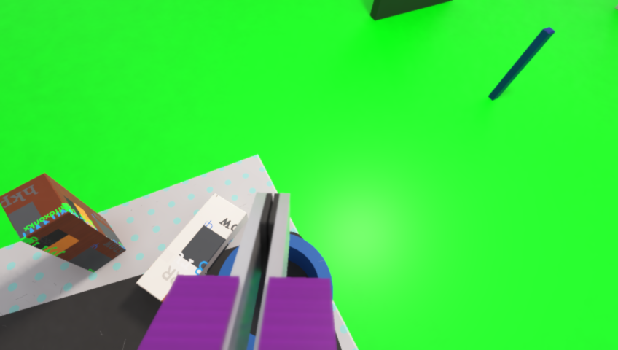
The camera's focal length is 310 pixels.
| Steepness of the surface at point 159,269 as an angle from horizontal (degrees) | 0 |
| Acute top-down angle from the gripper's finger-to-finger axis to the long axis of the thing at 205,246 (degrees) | 60 |
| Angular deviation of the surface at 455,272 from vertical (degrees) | 90 |
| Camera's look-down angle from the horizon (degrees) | 60 |
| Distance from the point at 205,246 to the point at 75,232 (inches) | 4 |
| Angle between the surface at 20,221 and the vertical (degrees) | 90 |
